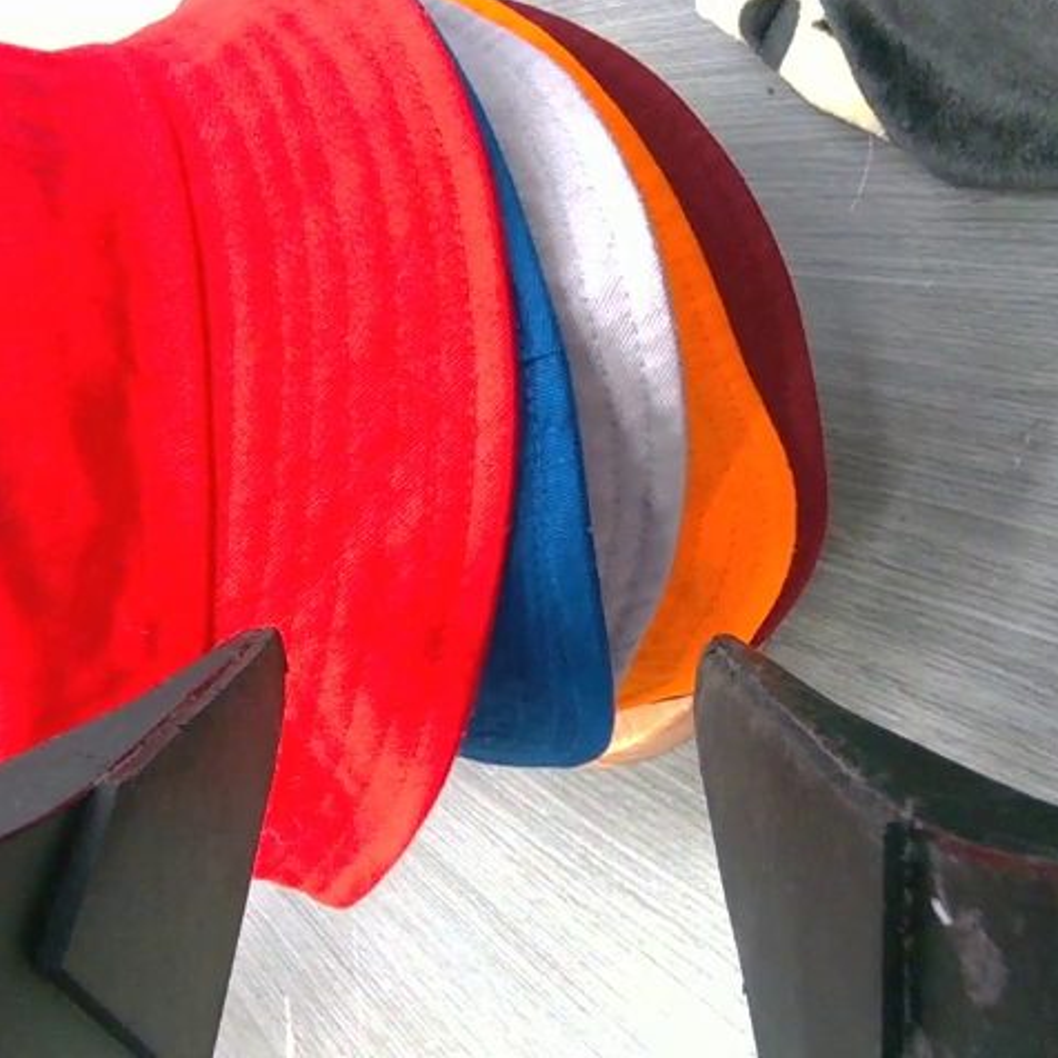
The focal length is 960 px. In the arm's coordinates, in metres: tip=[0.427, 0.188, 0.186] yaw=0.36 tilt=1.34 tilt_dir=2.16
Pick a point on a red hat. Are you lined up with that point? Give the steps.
Red hat: at (45, 314)
Where the gripper would land if lowered straight down: (611, 686)
Error right in the picture ≈ -0.045 m
Error up in the picture ≈ 0.056 m
Picture right, in the arm's axes = (cos(yaw), sin(yaw)) = (cos(0.36), sin(0.36)) = (0.936, 0.352)
Picture up, in the arm's axes = (-sin(yaw), cos(yaw)) = (-0.352, 0.936)
Move = error right × picture right + error up × picture up = -0.045 × (0.936, 0.352) + 0.056 × (-0.352, 0.936) = (-0.062, 0.037) m
New position = tip + move = (0.427, 0.188) + (-0.062, 0.037) = (0.365, 0.225) m
Distance to move = √((-0.062)² + 0.037²) = 0.072 m
Lined up (within 0.02 m)? 0.072 ≥ 0.02, so no
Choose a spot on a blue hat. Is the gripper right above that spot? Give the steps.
Blue hat: at (550, 701)
Where the gripper would land if lowered straight down: (611, 686)
Error right in the picture ≈ -0.013 m
Error up in the picture ≈ 0.000 m
Picture right, in the arm's axes = (cos(yaw), sin(yaw)) = (cos(0.36), sin(0.36)) = (0.936, 0.352)
Picture up, in the arm's axes = (-sin(yaw), cos(yaw)) = (-0.352, 0.936)
Move = error right × picture right + error up × picture up = -0.013 × (0.936, 0.352) + 0.000 × (-0.352, 0.936) = (-0.012, -0.005) m
New position = tip + move = (0.427, 0.188) + (-0.012, -0.005) = (0.415, 0.183) m
Distance to move = √((-0.012)² + (-0.005)²) = 0.013 m
Lined up (within 0.02 m)? 0.013 < 0.02, so yes
